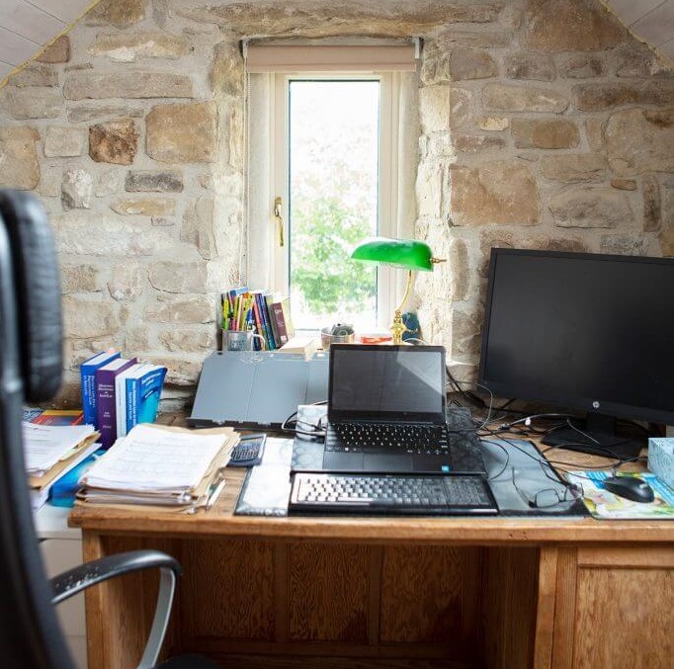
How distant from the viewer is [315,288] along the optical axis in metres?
2.48

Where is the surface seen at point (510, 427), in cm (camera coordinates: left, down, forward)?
(-49, 26, 197)

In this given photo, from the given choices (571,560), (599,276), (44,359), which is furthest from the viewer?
(599,276)

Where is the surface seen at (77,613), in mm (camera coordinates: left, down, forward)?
(601, 645, 1601)

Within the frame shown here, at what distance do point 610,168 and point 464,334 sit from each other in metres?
0.64

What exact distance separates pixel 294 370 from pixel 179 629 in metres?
0.93

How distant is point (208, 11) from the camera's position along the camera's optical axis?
6.61ft

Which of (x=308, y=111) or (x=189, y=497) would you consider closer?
(x=189, y=497)

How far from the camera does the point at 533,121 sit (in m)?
2.02

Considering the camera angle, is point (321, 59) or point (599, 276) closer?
point (599, 276)

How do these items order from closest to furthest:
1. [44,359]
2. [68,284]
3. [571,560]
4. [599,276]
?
[44,359]
[571,560]
[599,276]
[68,284]

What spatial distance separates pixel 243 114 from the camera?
7.53ft

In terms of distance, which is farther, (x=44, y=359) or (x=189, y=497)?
(x=189, y=497)

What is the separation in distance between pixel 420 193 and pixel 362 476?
111 cm

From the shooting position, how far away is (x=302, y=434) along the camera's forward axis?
177 centimetres

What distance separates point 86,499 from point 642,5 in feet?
6.10

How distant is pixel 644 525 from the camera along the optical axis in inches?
56.1

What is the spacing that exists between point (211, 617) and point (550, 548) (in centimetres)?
124

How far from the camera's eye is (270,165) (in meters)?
2.41

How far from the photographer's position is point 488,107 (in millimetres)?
2025

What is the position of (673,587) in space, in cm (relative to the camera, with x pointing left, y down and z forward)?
(-71, 53, 146)

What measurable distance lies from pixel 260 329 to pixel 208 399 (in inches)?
14.0

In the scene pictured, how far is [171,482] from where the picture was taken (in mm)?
1485
